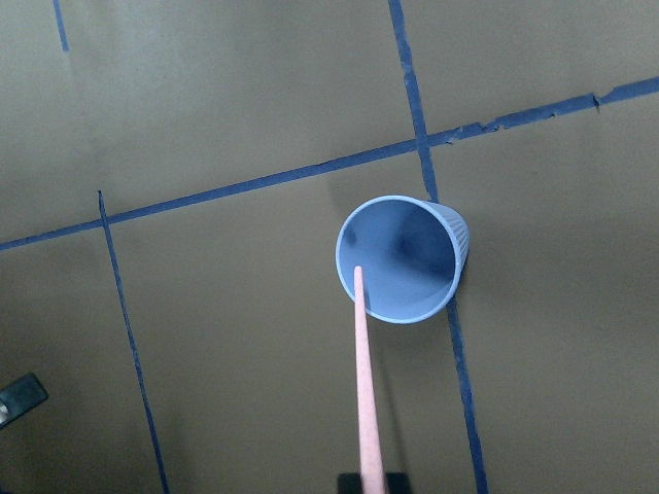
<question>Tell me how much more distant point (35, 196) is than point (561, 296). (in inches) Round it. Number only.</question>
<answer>11</answer>
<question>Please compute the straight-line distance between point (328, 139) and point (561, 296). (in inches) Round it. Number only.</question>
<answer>9</answer>
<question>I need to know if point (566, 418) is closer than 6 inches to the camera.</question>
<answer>No</answer>
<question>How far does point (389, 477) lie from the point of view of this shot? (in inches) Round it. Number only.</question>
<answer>6</answer>
